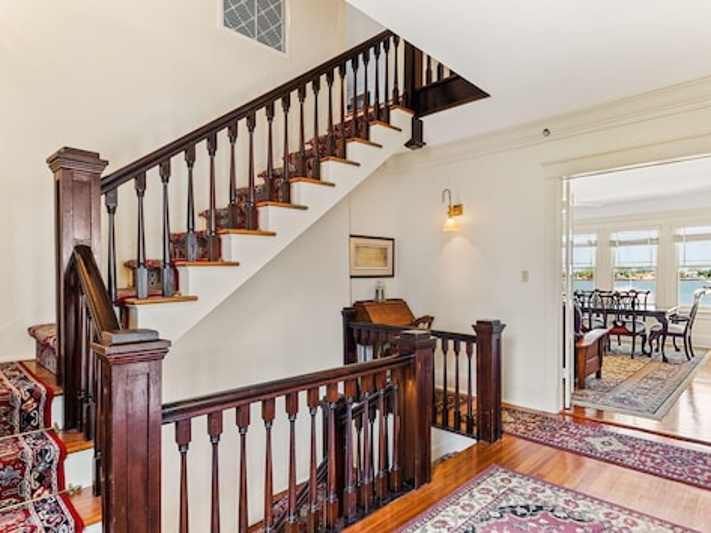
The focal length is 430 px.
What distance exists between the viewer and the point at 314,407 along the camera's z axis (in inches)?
80.8

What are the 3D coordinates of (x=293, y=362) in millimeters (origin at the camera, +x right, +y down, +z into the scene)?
(-567, 911, 4109)

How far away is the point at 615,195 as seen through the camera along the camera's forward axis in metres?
7.30

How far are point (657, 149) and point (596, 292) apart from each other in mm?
4368

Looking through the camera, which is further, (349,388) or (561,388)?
(561,388)

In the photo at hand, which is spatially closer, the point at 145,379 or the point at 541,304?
the point at 145,379

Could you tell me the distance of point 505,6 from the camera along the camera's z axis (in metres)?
2.27

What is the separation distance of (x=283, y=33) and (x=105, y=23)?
1.55 metres

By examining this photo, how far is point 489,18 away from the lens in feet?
7.81

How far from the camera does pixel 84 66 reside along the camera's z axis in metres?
3.14

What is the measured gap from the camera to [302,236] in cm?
423

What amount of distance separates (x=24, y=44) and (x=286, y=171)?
5.75 feet

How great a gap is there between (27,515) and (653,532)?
2.68m

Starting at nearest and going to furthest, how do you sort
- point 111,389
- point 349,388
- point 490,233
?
1. point 111,389
2. point 349,388
3. point 490,233

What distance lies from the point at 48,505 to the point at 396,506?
1.59 m

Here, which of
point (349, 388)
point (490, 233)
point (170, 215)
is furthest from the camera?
point (490, 233)

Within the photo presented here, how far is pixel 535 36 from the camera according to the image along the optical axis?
8.33 ft

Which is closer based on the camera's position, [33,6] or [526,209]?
[33,6]

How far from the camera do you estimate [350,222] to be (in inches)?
187

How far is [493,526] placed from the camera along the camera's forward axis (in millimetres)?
2110

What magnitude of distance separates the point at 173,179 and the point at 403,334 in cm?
220

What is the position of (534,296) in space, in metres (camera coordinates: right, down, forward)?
(1.67, 0.28, 3.90)

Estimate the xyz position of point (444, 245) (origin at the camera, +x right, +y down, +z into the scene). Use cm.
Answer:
(99, -23, 472)
